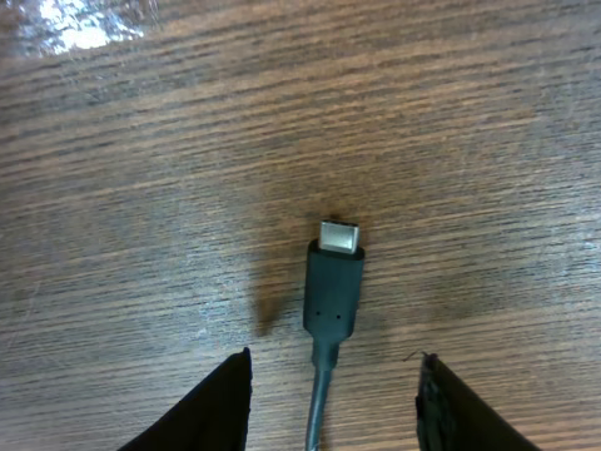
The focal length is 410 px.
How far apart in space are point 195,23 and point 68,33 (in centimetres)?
2.3

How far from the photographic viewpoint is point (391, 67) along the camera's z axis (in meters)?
0.07

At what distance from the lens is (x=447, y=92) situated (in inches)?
2.86

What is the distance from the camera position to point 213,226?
9.1 cm

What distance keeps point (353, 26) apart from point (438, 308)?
0.217ft

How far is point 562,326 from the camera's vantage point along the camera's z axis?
0.10 metres

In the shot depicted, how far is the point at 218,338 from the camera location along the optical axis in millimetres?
106

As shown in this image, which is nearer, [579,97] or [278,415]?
[579,97]

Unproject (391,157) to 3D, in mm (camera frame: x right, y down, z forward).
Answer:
(18, -14, 80)

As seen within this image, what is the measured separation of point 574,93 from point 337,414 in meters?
0.10

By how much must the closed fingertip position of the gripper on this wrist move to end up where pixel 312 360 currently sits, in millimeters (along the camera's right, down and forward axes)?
(-5, -1, 8)

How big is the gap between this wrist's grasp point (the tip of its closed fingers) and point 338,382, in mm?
19

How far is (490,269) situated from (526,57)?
46 mm

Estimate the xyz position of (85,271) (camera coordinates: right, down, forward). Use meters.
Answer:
(-0.050, 0.011, 0.099)

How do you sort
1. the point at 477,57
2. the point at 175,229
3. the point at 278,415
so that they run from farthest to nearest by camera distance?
the point at 278,415 → the point at 175,229 → the point at 477,57

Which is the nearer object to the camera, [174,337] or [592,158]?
[592,158]

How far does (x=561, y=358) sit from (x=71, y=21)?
0.13m

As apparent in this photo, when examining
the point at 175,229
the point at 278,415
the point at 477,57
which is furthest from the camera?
the point at 278,415

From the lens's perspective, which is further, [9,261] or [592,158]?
[9,261]

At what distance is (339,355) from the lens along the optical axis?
0.11 meters

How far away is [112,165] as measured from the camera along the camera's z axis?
0.09 meters

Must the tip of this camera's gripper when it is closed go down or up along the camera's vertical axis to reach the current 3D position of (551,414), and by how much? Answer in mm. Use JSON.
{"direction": "down", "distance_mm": 21}

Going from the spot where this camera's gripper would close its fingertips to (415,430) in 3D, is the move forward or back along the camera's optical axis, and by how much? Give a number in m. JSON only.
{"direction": "forward", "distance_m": 0.025}

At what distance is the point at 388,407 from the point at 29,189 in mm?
105

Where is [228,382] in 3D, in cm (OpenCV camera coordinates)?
(-1.3, 3.0, 7.8)

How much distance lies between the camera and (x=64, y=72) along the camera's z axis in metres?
0.08

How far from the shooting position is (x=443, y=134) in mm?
77
